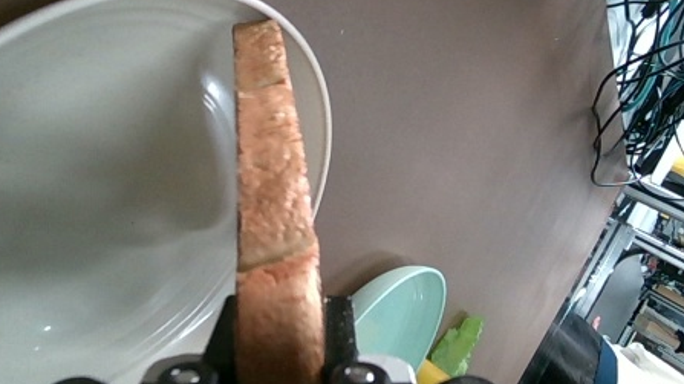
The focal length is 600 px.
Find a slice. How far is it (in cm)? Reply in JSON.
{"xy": [276, 176], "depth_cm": 16.3}
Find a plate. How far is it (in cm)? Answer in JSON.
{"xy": [31, 222], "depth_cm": 20.0}
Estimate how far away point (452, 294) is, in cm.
62.2
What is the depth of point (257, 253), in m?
0.144
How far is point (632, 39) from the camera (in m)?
0.743
